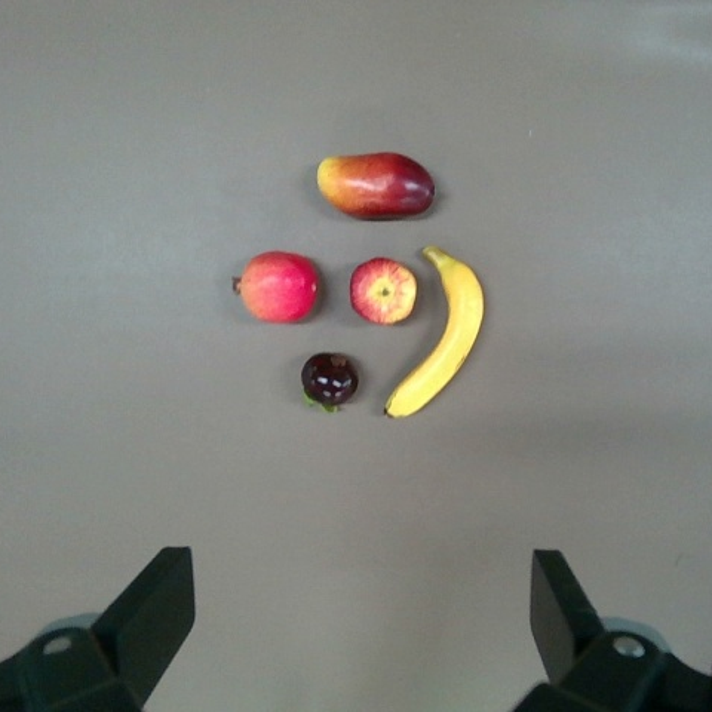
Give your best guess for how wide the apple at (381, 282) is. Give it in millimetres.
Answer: 66 millimetres
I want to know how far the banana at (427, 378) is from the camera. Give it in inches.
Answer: 24.4 inches
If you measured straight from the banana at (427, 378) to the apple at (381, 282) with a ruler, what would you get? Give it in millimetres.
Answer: 117 millimetres
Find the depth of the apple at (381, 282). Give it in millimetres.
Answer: 581 millimetres
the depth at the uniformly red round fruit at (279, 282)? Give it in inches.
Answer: 22.5 inches
